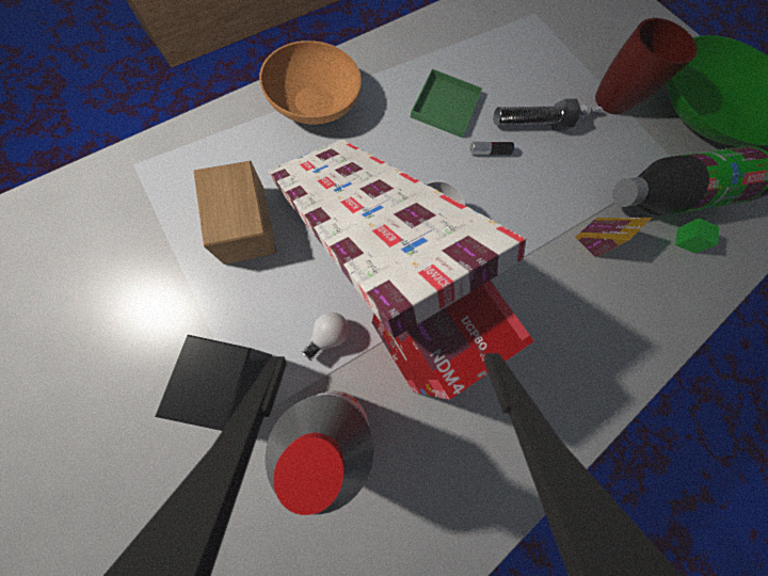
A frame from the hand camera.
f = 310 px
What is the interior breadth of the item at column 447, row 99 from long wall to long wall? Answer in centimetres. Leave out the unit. 7
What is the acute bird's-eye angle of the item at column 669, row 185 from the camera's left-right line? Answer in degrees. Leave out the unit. 12
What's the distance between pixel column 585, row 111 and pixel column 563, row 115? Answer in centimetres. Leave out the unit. 5
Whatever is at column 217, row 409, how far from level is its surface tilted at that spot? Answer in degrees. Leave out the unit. 0
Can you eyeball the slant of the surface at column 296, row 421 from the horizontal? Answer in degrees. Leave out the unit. 59
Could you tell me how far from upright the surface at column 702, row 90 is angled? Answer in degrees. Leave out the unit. 90
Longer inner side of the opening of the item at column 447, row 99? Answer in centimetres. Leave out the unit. 7
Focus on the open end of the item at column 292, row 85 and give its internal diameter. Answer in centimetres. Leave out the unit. 11
